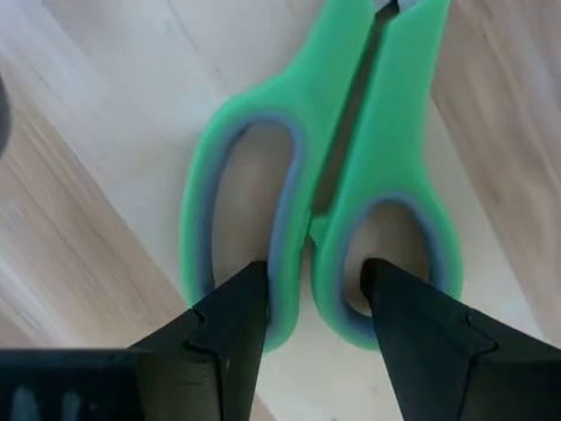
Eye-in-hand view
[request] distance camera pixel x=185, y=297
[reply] 94 mm.
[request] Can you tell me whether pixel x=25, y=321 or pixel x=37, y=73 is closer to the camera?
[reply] Pixel x=37, y=73.
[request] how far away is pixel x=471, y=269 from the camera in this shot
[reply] 91 mm.
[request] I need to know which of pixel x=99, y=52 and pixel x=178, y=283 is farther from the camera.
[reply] Pixel x=178, y=283.
